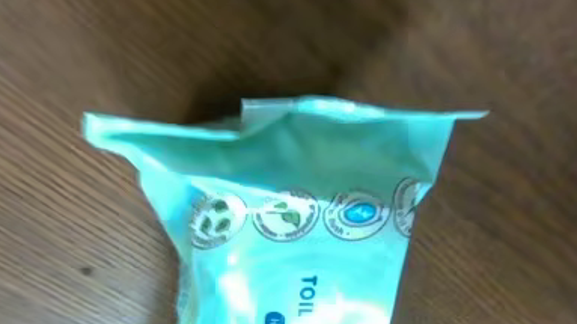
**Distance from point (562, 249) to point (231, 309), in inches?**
approx. 5.2 inches

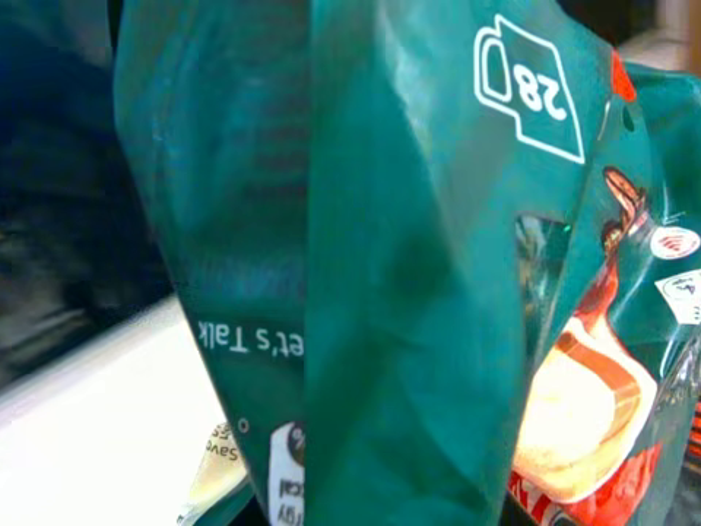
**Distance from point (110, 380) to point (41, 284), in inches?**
approx. 5.5 inches

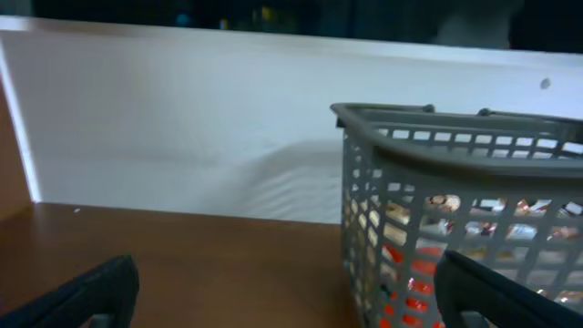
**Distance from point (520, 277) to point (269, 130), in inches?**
approx. 18.2 inches

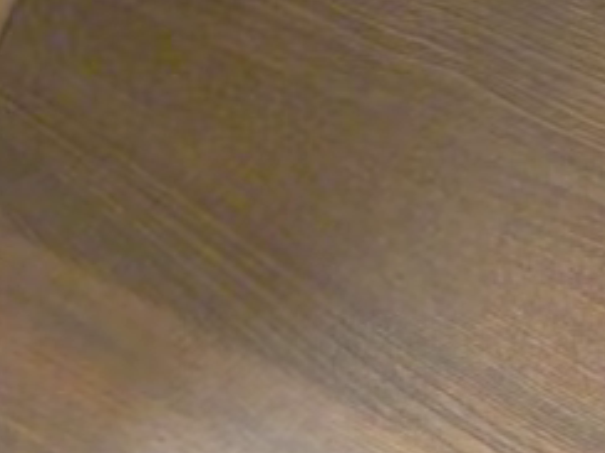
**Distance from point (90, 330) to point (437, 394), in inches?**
approx. 7.9 inches

